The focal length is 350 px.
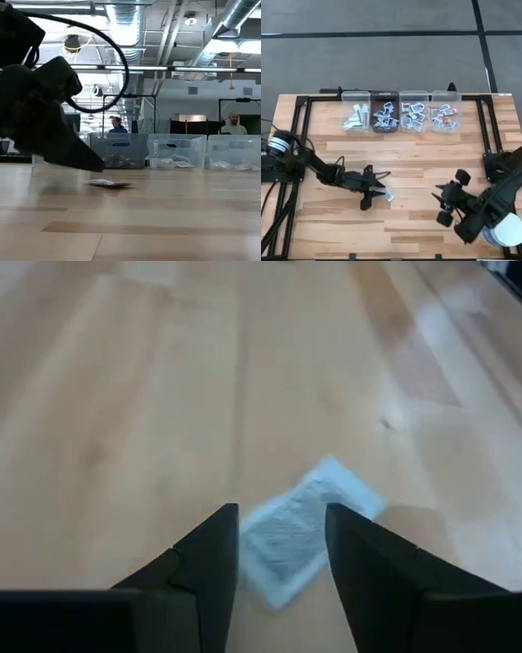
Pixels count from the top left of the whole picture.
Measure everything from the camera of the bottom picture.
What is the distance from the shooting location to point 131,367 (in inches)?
6.75

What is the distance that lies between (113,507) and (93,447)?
29 mm

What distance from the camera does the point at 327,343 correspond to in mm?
225

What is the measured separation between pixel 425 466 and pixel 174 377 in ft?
0.426

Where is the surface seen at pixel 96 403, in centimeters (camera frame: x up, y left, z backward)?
(2.3, 7.1, -15.2)

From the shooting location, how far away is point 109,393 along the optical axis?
6.17 inches

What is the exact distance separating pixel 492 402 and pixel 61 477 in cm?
24.2

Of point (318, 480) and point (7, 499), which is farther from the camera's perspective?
point (318, 480)

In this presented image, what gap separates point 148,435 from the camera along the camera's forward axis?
0.479 feet

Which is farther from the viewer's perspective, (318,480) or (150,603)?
(318,480)

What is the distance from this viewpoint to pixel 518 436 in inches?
8.03

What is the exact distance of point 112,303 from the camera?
20.4 centimetres

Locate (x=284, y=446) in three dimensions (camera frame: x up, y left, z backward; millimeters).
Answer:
(5, -10, -159)

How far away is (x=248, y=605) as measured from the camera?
11.0 centimetres

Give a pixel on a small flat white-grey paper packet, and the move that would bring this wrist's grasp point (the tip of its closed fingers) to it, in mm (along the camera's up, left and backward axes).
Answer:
[304, 528], offset (-7, -9, -22)

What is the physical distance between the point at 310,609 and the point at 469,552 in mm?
75

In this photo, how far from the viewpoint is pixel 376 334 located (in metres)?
0.248

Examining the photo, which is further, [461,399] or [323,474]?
[461,399]
